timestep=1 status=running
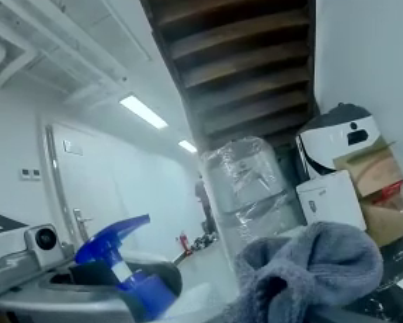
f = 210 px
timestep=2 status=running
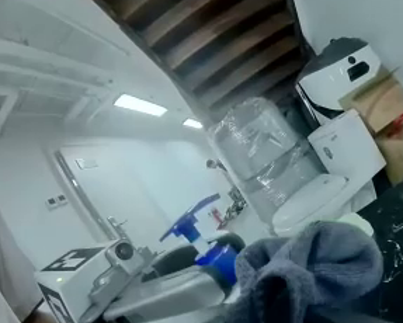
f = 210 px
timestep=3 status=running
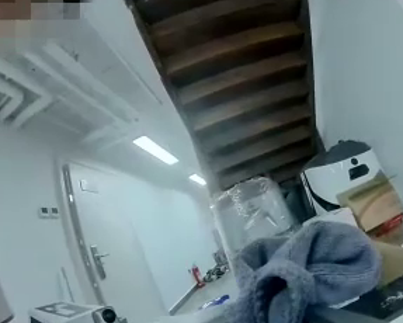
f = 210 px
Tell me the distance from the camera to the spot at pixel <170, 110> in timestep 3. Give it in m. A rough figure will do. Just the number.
2.7
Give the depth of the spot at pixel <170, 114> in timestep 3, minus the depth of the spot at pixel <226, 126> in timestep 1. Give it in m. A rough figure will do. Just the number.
0.6
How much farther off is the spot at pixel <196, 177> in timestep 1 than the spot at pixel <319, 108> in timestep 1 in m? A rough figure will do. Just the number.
3.7
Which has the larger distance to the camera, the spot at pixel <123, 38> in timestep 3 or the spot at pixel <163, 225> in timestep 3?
spot at pixel <163, 225> in timestep 3
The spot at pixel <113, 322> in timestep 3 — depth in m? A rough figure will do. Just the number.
0.2
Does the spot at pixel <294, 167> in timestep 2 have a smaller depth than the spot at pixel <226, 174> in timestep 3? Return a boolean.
true
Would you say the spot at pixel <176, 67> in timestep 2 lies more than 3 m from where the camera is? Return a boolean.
false
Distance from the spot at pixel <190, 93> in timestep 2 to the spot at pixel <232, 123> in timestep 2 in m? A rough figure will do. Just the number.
0.9
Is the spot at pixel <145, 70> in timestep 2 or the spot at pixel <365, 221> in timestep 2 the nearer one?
spot at pixel <365, 221> in timestep 2
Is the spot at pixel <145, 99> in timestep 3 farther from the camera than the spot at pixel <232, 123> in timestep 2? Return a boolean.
true
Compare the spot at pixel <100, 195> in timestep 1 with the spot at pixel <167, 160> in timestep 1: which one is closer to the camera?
spot at pixel <100, 195> in timestep 1
